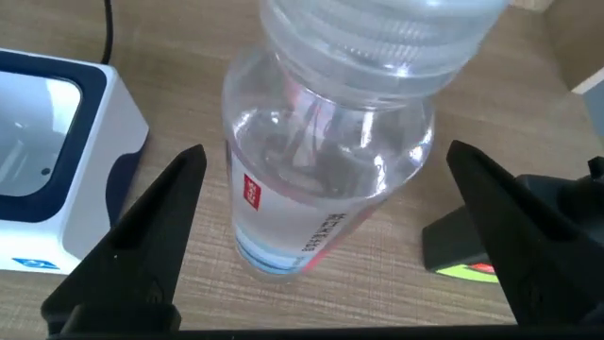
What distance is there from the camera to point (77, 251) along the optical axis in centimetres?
16.0

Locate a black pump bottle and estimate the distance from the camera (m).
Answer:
[462,255], 0.187 m

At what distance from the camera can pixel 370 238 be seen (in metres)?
0.227

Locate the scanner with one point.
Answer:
(47, 190)

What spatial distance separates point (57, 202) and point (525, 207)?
19.1 cm

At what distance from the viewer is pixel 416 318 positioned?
0.206 m

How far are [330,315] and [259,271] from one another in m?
0.056

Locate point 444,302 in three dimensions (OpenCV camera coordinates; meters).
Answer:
(0.105, 0.099, 0.215)

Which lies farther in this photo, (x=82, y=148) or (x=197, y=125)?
(x=197, y=125)

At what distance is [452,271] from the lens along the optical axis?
0.211 m

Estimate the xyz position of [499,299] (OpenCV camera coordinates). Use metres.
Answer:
(0.152, 0.102, 0.223)

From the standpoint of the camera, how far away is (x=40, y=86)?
0.173 metres

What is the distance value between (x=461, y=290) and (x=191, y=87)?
0.273 metres

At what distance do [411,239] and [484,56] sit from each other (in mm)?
240

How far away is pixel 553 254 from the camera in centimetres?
7.1

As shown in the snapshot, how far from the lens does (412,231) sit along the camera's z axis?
0.769 feet

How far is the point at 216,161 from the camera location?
0.789ft

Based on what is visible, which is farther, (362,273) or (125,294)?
(362,273)

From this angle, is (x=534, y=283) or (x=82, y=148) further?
(x=82, y=148)
